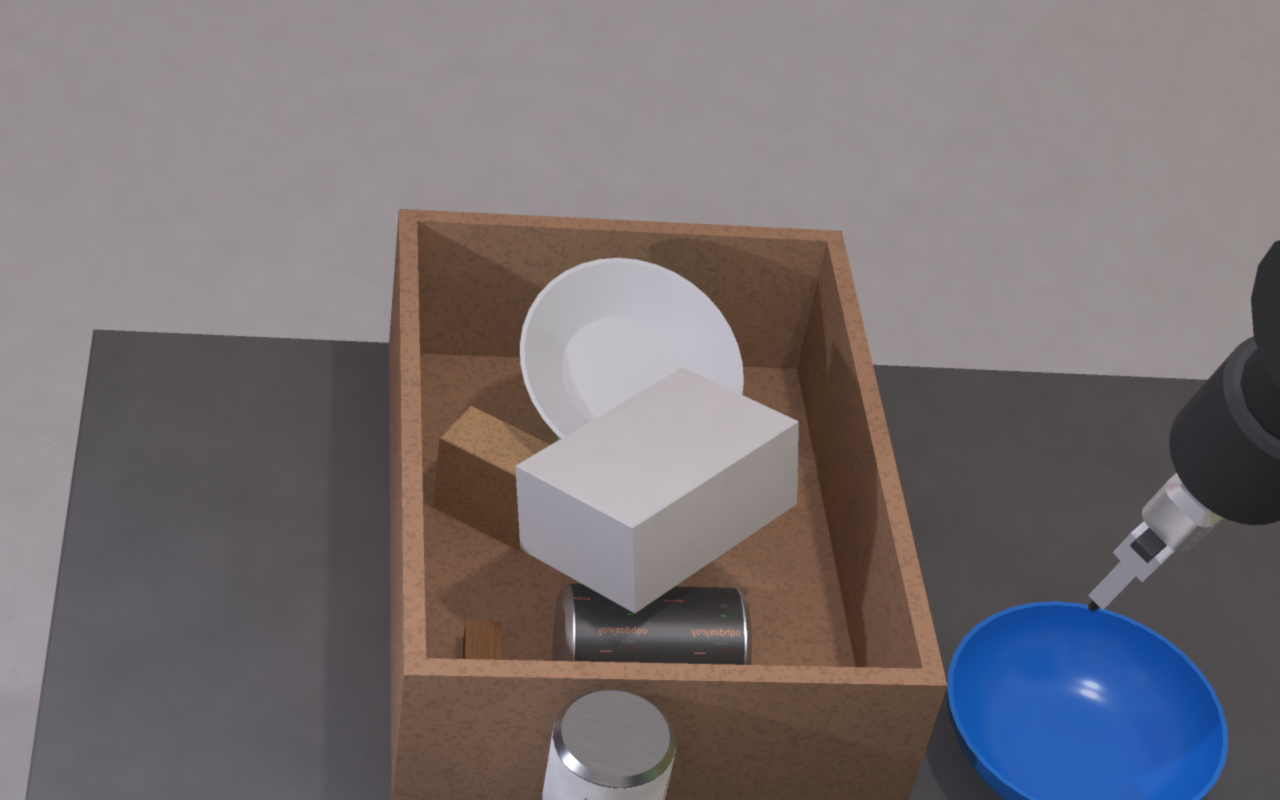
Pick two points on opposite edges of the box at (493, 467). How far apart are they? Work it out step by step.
Physical span ≈ 7.2 cm
Edge pixels: (466, 523), (514, 427)
Span in pixels = √((514 − 466)² + (523 − 427)²) = 107 px
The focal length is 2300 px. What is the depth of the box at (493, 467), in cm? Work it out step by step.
Distance = focal length × physical span ÷ span in pixels = 2300 × 7.2 ÷ 107 = 154.8 cm
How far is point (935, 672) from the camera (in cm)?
128.3
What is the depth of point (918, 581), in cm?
133.3
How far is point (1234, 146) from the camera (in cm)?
303.6
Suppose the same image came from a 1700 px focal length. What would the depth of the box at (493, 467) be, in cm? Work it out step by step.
Distance = focal length × physical span ÷ span in pixels = 1700 × 7.2 ÷ 107 = 114.4 cm
